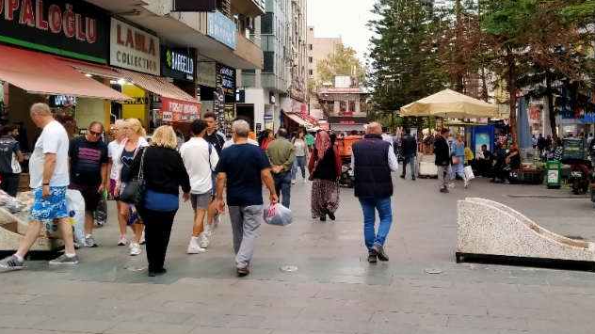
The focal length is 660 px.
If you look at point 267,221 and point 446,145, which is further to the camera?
point 446,145

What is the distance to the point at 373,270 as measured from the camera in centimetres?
760

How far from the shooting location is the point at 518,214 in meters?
8.39

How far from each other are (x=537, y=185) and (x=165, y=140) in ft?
51.0

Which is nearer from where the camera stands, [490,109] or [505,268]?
[505,268]

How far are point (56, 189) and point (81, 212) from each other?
4.11ft

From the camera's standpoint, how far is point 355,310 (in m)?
5.86

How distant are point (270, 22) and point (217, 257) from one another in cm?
4162

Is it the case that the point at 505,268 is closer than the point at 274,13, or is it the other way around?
the point at 505,268

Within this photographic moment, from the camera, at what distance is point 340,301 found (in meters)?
6.15

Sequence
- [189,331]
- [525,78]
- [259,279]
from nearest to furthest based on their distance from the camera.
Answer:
[189,331] → [259,279] → [525,78]

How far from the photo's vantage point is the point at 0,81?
11501 millimetres

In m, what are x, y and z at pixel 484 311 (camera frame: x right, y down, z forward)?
(1.64, 1.27, 5.77)

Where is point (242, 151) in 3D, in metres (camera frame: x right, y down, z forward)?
(-0.62, -0.17, 7.38)

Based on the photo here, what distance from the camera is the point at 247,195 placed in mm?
7325

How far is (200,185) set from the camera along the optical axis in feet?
29.0

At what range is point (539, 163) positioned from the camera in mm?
24456

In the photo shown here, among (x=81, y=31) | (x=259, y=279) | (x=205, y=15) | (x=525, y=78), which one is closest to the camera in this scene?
(x=259, y=279)

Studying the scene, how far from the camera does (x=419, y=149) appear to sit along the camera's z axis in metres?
38.7

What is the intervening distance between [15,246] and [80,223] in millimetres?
966

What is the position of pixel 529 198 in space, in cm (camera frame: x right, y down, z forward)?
(577, 77, 1638)

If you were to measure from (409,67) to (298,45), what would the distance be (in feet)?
101

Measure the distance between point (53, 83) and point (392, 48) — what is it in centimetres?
3354
